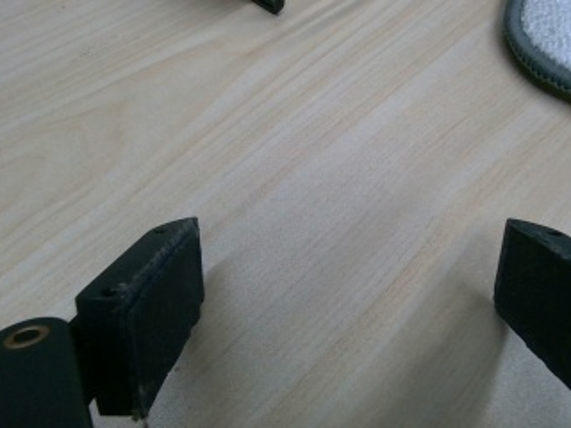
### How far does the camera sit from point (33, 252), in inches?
About 4.6 in.

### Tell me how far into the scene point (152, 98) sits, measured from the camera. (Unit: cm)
About 14.2 cm.

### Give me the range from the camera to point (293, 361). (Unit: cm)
About 9.8 cm.

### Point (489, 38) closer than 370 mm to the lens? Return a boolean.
True

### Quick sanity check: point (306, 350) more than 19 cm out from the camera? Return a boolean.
False

